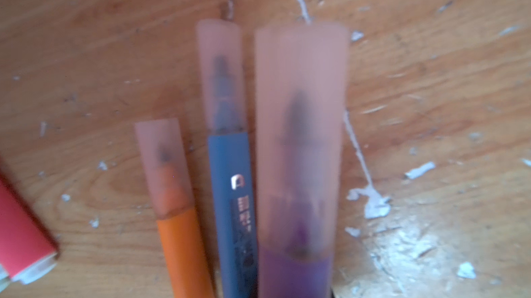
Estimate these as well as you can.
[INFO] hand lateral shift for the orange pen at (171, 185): 4.4 centimetres left
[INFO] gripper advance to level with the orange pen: 1.3 centimetres
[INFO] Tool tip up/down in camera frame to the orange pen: up
